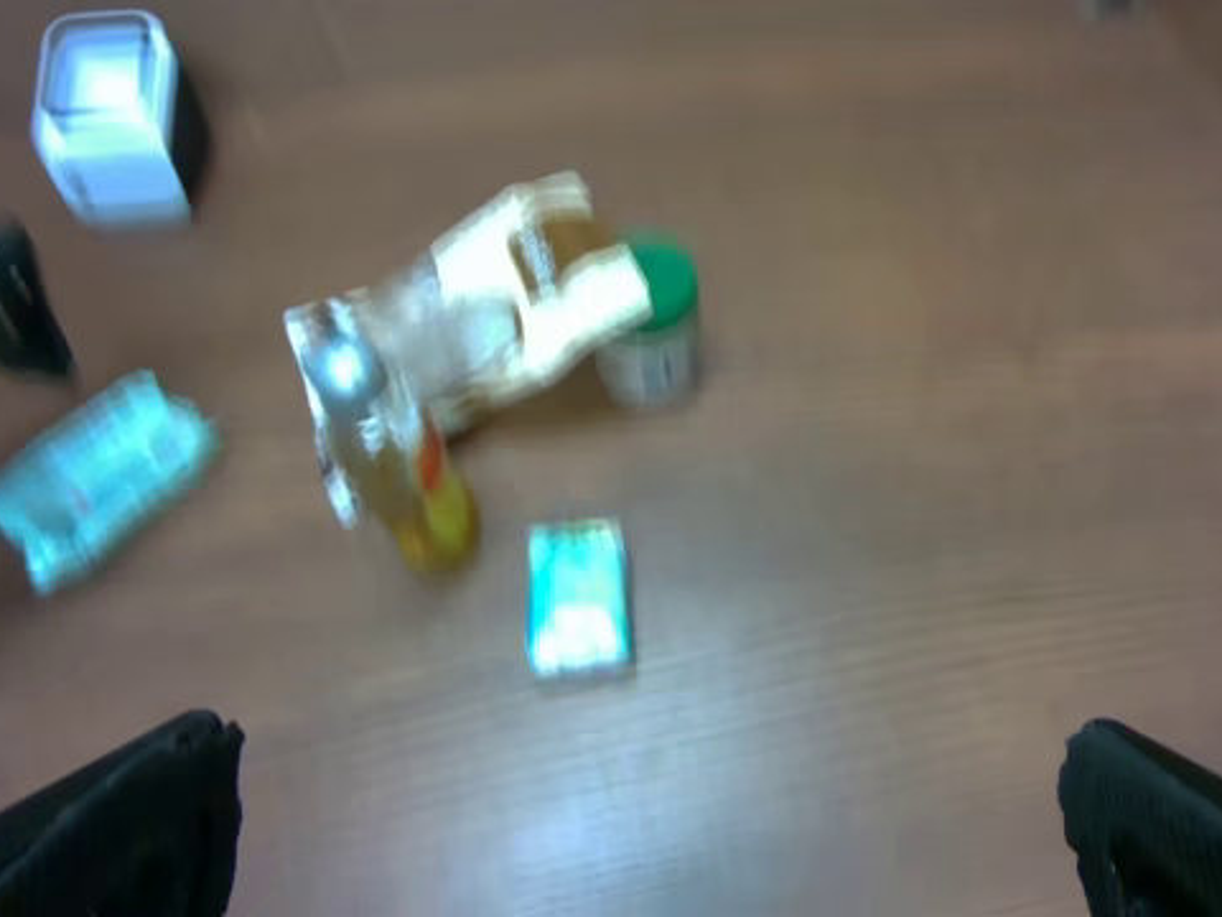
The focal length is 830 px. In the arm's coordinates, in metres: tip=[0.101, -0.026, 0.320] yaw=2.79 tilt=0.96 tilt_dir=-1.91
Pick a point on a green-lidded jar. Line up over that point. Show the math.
Green-lidded jar: at (653, 357)
Going straight down, the gripper lands at: (681, 893)
Gap right in the picture ≈ -0.015 m
Gap up in the picture ≈ 0.274 m
Picture right, in the arm's axes = (cos(yaw), sin(yaw)) = (cos(2.79), sin(2.79)) = (-0.939, 0.344)
Picture up, in the arm's axes = (-sin(yaw), cos(yaw)) = (-0.344, -0.939)
Move = gap right * picture right + gap up * picture up = -0.015 * (-0.939, 0.344) + 0.274 * (-0.344, -0.939) = (-0.080, -0.262) m
Target = tip + move = (0.101, -0.026) + (-0.080, -0.262) = (0.021, -0.288) m
Distance to move = sqrt((-0.080)^2 + (-0.262)^2) = 0.274 m
Lined up already (within 0.02 m)? 0.274 >= 0.02, so no
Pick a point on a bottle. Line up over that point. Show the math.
Bottle: at (380, 436)
Going straight down, the gripper lands at: (681, 893)
Gap right in the picture ≈ -0.134 m
Gap up in the picture ≈ 0.178 m
Picture right, in the arm's axes = (cos(yaw), sin(yaw)) = (cos(2.79), sin(2.79)) = (-0.939, 0.344)
Picture up, in the arm's axes = (-sin(yaw), cos(yaw)) = (-0.344, -0.939)
Move = gap right * picture right + gap up * picture up = -0.134 * (-0.939, 0.344) + 0.178 * (-0.344, -0.939) = (0.065, -0.213) m
Target = tip + move = (0.101, -0.026) + (0.065, -0.213) = (0.166, -0.239) m
Distance to move = sqrt(0.065^2 + (-0.213)^2) = 0.223 m
Lined up already (within 0.02 m)? 0.223 >= 0.02, so no
